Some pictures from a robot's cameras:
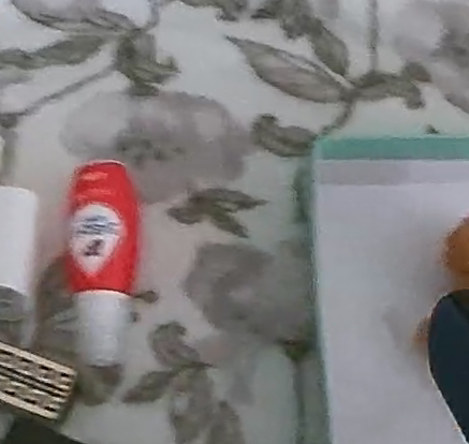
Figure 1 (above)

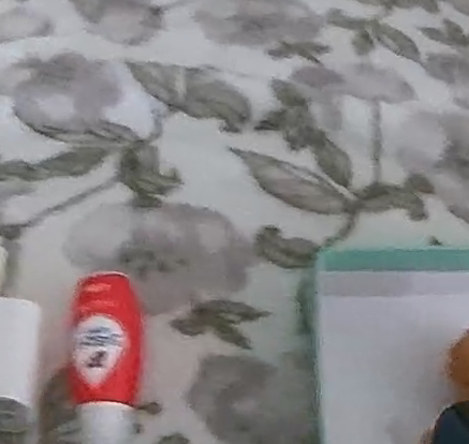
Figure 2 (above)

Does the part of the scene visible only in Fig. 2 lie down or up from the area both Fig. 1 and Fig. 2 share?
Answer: Up.
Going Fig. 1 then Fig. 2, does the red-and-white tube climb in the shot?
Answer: No.
